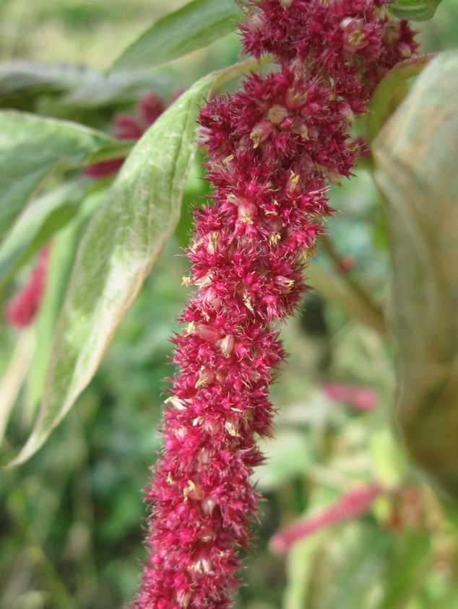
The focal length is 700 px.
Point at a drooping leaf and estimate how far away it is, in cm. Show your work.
Pixel: (123, 250)
Edges: (16, 464), (224, 68)
Apparent span = √((224 − 16)² + (464 − 68)²) = 447 px
Physical span ≈ 7.6 cm
Depth = focal length × physical span ÷ apparent span = 700 × 7.6 ÷ 447 = 11.9 cm
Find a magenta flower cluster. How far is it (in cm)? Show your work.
Pixel: (128, 132)
Edges: (93, 177), (157, 95)
Apparent span = √((157 − 93)² + (177 − 95)²) = 104 px
Physical span ≈ 2.6 cm
Depth = focal length × physical span ÷ apparent span = 700 × 2.6 ÷ 104 = 17.5 cm
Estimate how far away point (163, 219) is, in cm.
11.3
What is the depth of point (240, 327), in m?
0.105
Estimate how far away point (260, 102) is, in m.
0.104
